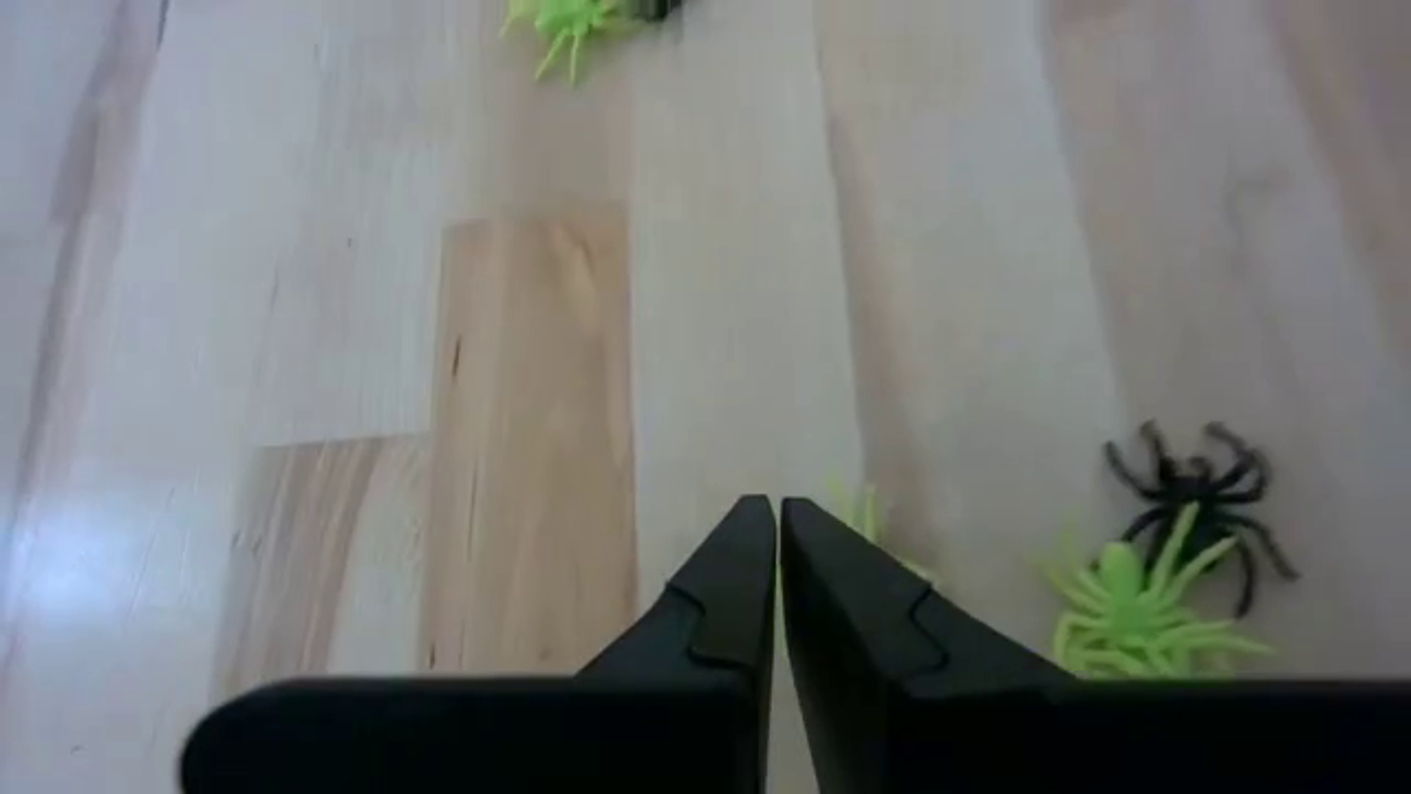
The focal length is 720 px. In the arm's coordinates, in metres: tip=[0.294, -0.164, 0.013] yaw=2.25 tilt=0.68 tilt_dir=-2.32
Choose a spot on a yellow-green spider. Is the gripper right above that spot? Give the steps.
Yellow-green spider: at (867, 512)
Where the gripper would land: (782, 545)
Error right in the picture ~ 0.015 m
Error up in the picture ~ 0.006 m
Picture right, in the arm's axes = (cos(yaw), sin(yaw)) = (cos(2.25), sin(2.25)) = (-0.628, 0.778)
Picture up, in the arm's axes = (-sin(yaw), cos(yaw)) = (-0.778, -0.628)
Move = error right * picture right + error up * picture up = 0.015 * (-0.628, 0.778) + 0.006 * (-0.778, -0.628) = (-0.014, 0.008) m
Target = tip + move = (0.294, -0.164) + (-0.014, 0.008) = (0.280, -0.156) m
Distance to move = sqrt((-0.014)**2 + 0.008**2) = 0.016 m
Lined up (within 0.02 m)? 0.016 < 0.02, so yes
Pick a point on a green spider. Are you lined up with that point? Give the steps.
Green spider: at (1147, 596)
Where the gripper would land: (782, 545)
Error right in the picture ~ 0.057 m
Error up in the picture ~ -0.010 m
Picture right, in the arm's axes = (cos(yaw), sin(yaw)) = (cos(2.25), sin(2.25)) = (-0.628, 0.778)
Picture up, in the arm's axes = (-sin(yaw), cos(yaw)) = (-0.778, -0.628)
Move = error right * picture right + error up * picture up = 0.057 * (-0.628, 0.778) + (-0.010) * (-0.778, -0.628) = (-0.028, 0.051) m
Target = tip + move = (0.294, -0.164) + (-0.028, 0.051) = (0.266, -0.113) m
Distance to move = sqrt((-0.028)**2 + 0.051**2) = 0.058 m
Lined up (within 0.02 m)? 0.058 >= 0.02, so no
